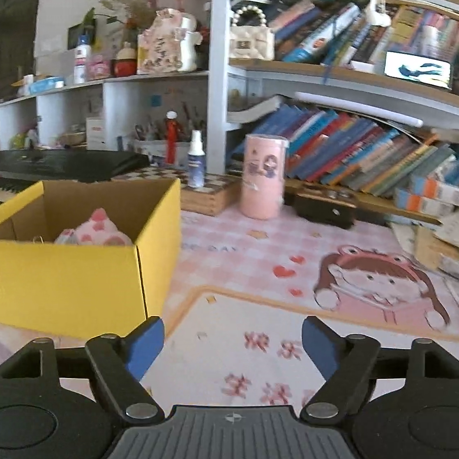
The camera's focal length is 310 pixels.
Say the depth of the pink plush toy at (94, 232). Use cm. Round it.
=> Close to 37 cm.
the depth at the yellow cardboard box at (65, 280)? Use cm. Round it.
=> Close to 25 cm.
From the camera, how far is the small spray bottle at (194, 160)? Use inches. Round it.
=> 23 in.
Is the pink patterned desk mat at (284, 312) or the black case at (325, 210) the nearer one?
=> Closer: the pink patterned desk mat
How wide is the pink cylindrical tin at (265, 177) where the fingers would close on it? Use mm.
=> Somewhere near 83 mm.
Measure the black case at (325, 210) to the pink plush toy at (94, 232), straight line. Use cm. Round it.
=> roughly 43 cm
